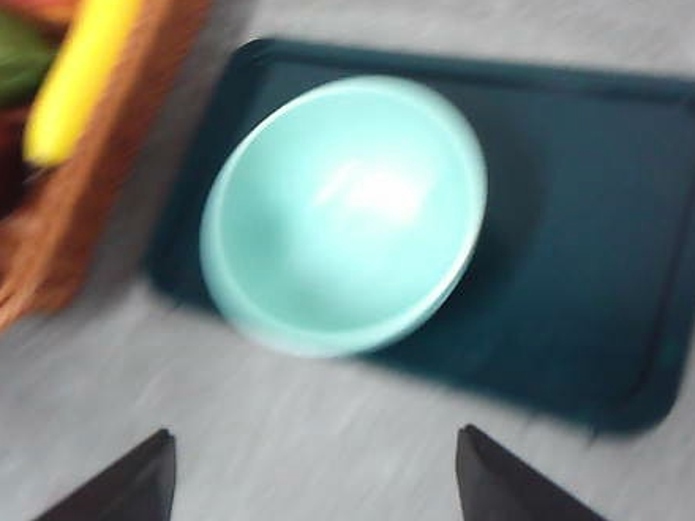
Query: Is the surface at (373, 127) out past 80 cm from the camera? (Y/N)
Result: N
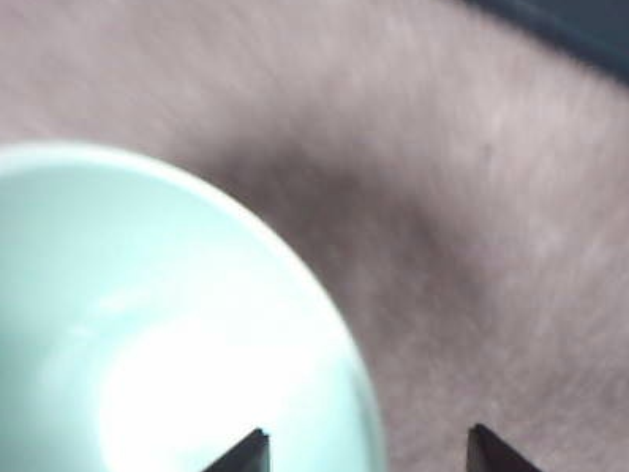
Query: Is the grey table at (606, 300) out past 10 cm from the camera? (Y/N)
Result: Y
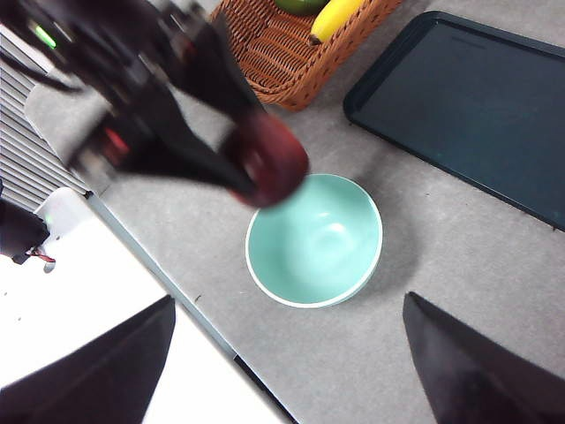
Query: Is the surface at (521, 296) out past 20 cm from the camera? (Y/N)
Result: Y
